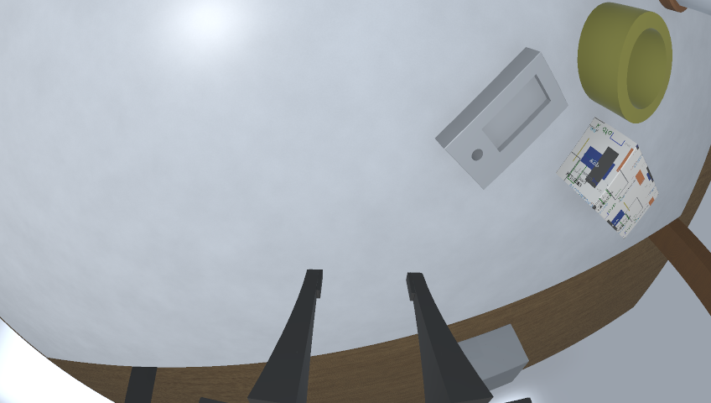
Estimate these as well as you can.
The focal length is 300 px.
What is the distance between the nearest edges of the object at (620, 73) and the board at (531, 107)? 3.6 cm
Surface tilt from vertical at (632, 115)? 90 deg
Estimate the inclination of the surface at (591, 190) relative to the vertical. 0 deg
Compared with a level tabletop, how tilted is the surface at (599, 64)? 90 deg
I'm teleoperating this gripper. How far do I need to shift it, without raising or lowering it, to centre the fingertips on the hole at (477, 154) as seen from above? 10.3 cm
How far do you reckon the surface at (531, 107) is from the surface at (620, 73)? 8.5 cm
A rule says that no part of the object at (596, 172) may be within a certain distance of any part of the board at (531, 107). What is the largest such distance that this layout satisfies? 6.6 cm
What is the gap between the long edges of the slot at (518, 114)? 3.0 cm
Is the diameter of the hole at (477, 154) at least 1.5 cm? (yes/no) no
